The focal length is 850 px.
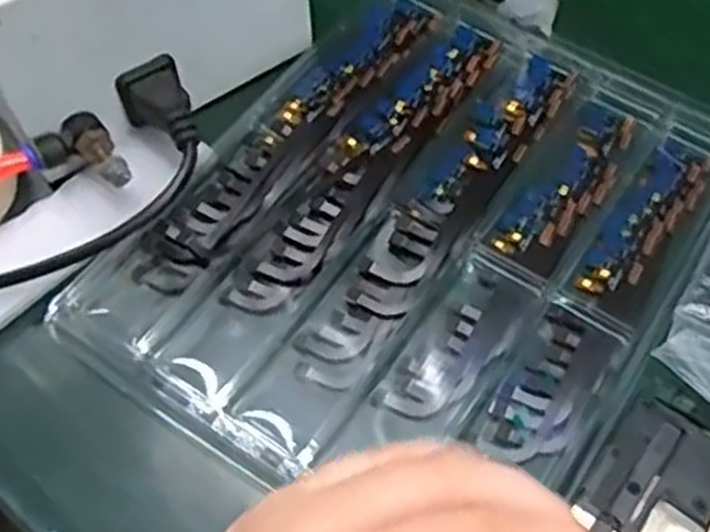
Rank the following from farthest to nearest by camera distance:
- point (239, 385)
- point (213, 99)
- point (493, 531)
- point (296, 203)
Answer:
point (213, 99), point (296, 203), point (239, 385), point (493, 531)

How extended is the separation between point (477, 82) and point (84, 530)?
0.911 feet

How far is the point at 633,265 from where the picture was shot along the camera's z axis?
38.3cm

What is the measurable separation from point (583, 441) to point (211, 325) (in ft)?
0.53

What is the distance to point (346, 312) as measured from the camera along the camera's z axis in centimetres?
36.7

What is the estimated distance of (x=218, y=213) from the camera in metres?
0.40

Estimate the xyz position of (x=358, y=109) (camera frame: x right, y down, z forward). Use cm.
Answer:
(0.2, -7.8, 42.3)

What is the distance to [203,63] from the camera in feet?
1.37

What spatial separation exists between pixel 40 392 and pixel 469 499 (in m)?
0.26

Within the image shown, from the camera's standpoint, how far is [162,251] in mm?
386

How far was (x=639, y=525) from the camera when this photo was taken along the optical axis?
0.974 ft

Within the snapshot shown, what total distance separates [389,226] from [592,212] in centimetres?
9.8

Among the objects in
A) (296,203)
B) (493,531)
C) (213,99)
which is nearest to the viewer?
(493,531)

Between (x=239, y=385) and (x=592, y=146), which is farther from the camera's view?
(x=592, y=146)

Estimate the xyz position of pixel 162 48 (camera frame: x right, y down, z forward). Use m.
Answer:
(-0.088, -0.100, 0.399)

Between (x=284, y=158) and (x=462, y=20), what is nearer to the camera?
(x=284, y=158)

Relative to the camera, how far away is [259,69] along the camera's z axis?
445mm

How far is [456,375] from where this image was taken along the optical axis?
354 millimetres

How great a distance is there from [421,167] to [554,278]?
0.08 m

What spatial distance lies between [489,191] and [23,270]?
209mm

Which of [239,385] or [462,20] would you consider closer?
[239,385]

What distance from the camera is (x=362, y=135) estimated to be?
41.4cm

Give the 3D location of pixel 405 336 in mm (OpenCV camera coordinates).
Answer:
(22, 30, 359)
